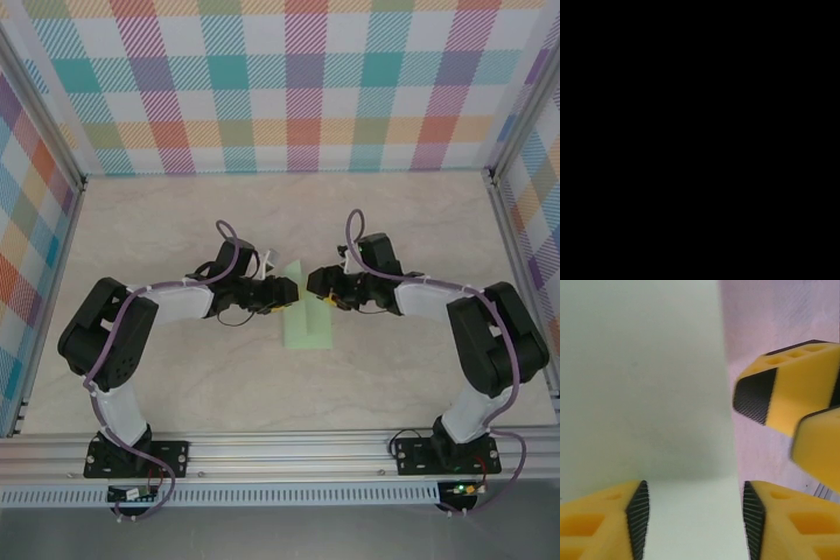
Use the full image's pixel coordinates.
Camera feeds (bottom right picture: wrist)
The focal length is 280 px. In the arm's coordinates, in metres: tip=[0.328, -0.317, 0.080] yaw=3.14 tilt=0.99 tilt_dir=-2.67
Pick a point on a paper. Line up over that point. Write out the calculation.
Paper: at (611, 358)
Where the gripper would land: (645, 479)
Error right in the image ≈ -0.010 m
Error up in the image ≈ 0.045 m
Image right, in the arm's axes = (cos(yaw), sin(yaw)) = (cos(3.14), sin(3.14)) = (-1.000, 0.002)
Image up, in the arm's axes = (-sin(yaw), cos(yaw)) = (-0.002, -1.000)
Move = error right * image right + error up * image up = -0.010 * (-1.000, 0.002) + 0.045 * (-0.002, -1.000) = (0.010, -0.045) m
Goal = tip + move = (0.328, -0.317) + (0.010, -0.045) = (0.338, -0.362) m
Distance to move = sqrt(0.010^2 + (-0.045)^2) = 0.046 m
Lined up before moving (within 0.02 m)? 0.046 >= 0.02, so no
